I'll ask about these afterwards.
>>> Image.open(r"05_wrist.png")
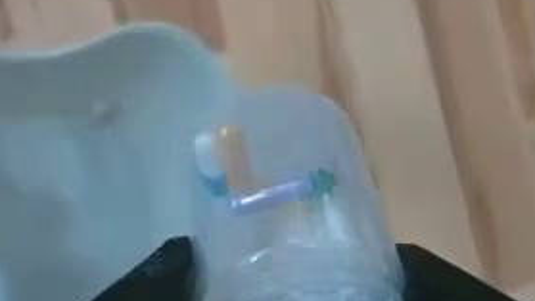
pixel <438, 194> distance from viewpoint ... 10.3 inches
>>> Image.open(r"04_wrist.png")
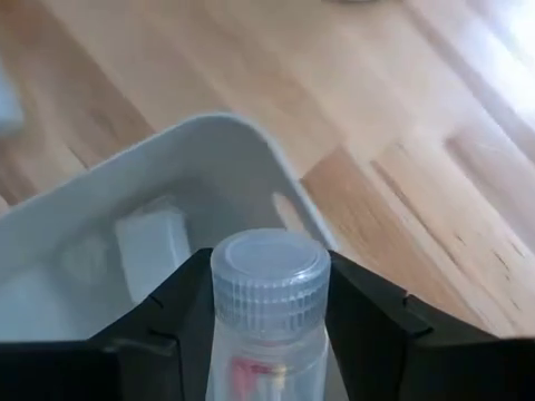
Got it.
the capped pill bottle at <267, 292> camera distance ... 3.4 inches
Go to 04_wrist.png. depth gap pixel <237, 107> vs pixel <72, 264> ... 1.3 inches
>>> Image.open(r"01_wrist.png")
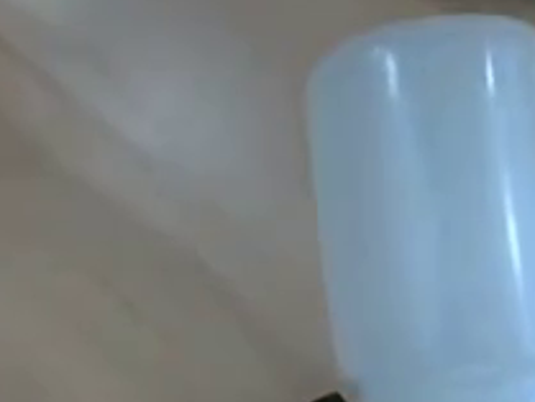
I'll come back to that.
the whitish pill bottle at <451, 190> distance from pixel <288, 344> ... 2.0 inches
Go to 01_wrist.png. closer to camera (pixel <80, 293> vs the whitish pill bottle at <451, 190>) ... the whitish pill bottle at <451, 190>
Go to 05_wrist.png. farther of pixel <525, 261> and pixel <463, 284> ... pixel <525, 261>
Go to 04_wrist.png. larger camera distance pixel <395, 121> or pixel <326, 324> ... pixel <395, 121>
